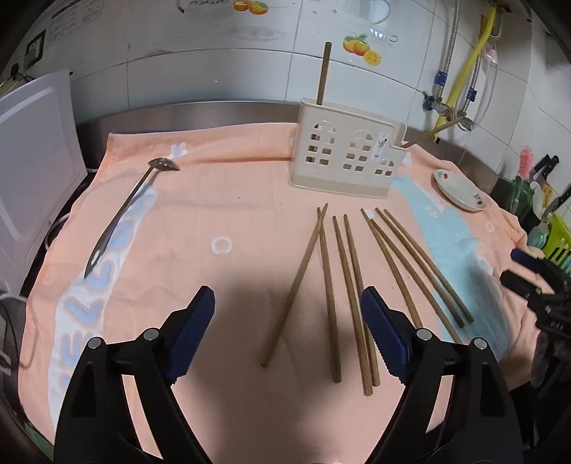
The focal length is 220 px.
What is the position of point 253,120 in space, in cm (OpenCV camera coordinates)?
(-6.6, -21.3, 38.6)

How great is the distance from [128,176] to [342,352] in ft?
1.300

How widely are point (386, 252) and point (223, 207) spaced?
0.231 metres

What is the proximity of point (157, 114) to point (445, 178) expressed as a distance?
29.24 inches

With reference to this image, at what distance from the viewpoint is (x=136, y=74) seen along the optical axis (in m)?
0.265

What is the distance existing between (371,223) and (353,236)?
0.048 m

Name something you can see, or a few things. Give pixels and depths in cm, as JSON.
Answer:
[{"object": "small dish", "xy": [460, 191], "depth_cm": 48.8}, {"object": "towel", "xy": [221, 200], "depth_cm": 30.6}, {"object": "utensil holder", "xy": [344, 157], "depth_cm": 32.6}, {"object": "ladle", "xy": [113, 224], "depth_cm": 22.6}]

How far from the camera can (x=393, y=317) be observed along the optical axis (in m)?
0.078

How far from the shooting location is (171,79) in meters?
0.302

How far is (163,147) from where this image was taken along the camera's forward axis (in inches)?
14.32

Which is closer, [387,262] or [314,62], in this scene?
[387,262]

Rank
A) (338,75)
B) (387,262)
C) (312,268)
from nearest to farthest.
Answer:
(312,268), (387,262), (338,75)

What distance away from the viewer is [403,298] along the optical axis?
22.9cm

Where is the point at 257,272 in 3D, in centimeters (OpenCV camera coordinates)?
(-3.2, 4.5, 23.1)

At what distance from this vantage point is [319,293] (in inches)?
8.77

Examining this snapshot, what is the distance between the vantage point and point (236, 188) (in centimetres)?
33.3

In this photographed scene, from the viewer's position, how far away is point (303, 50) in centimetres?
32.1

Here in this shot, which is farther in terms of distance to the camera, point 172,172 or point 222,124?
point 222,124
